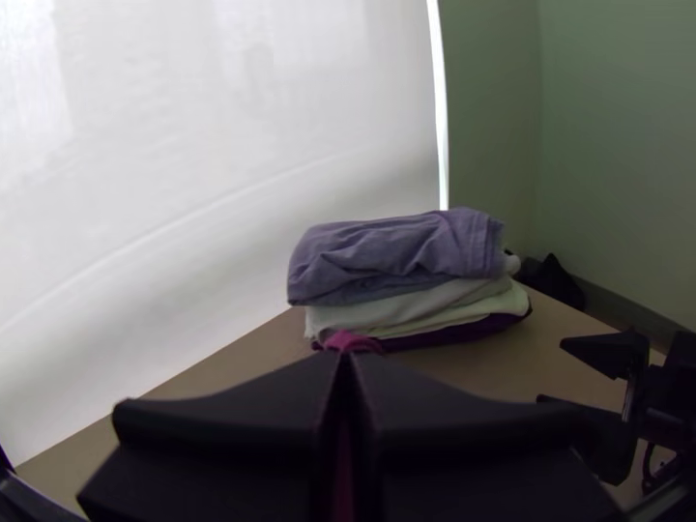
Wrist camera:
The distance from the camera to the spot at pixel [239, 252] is 57.9 cm.
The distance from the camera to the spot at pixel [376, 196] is 77.5 cm.
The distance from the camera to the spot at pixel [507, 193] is 128.1 cm.
